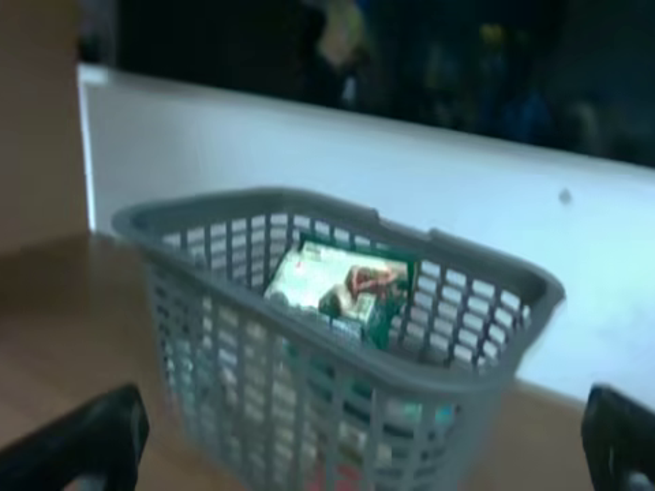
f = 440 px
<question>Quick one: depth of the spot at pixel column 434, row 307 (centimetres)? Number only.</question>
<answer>56.5</answer>
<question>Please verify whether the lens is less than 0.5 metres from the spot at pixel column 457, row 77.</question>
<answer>no</answer>
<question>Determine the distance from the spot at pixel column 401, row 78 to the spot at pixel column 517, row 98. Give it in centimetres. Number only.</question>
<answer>19.6</answer>
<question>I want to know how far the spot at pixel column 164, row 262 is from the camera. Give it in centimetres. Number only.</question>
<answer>42.9</answer>
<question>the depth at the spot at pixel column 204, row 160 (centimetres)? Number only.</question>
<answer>95.9</answer>
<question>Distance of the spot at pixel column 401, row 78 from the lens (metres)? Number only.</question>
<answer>0.745</answer>
